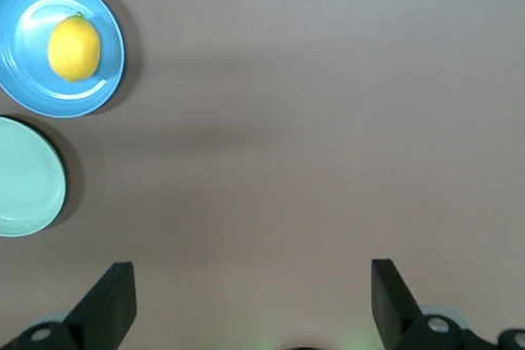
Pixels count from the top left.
### From where this photo was taken, how far away is the lemon at (74, 45)? A rough figure will do.
The camera is 51 cm from the lemon at (74, 45).

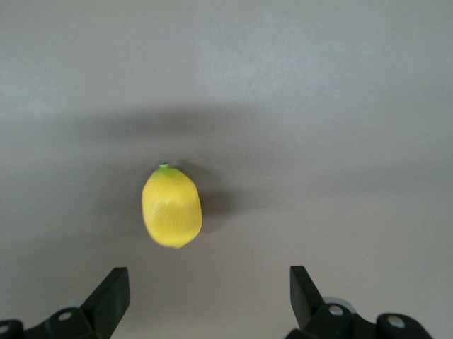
### From where this photo was taken, how far away is the lemon at (170, 199)? A rough figure will do.
The camera is 27 cm from the lemon at (170, 199).

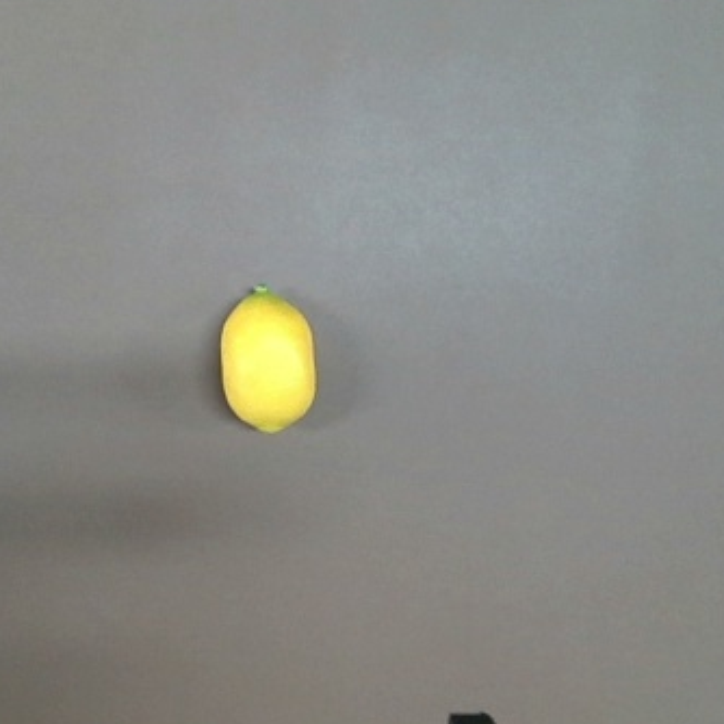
### From where this photo was taken, how far away is the lemon at (265, 337)? A rough figure will do.
The camera is 52 cm from the lemon at (265, 337).

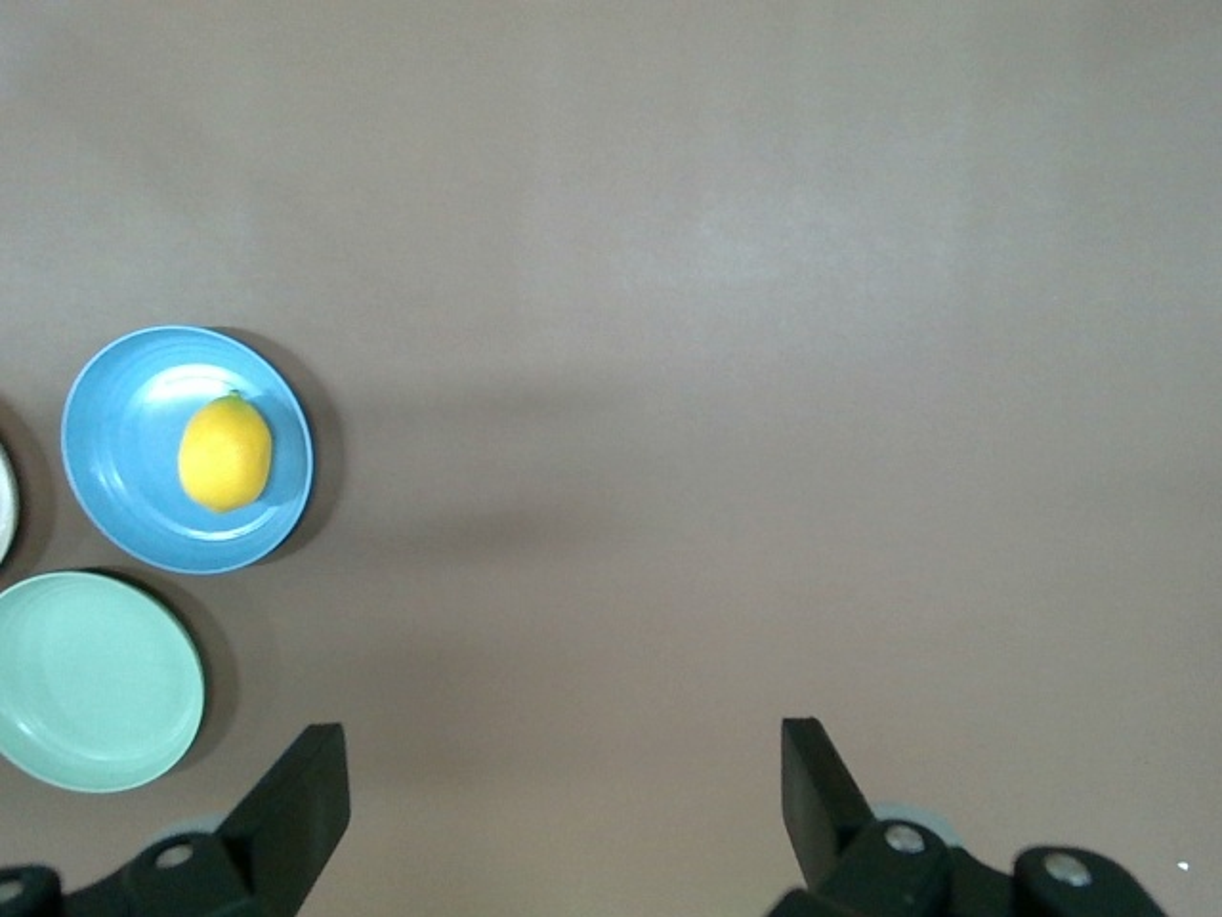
### From where this photo was taken, how far away is the lemon at (226, 440)? A rough figure will do.
The camera is 54 cm from the lemon at (226, 440).

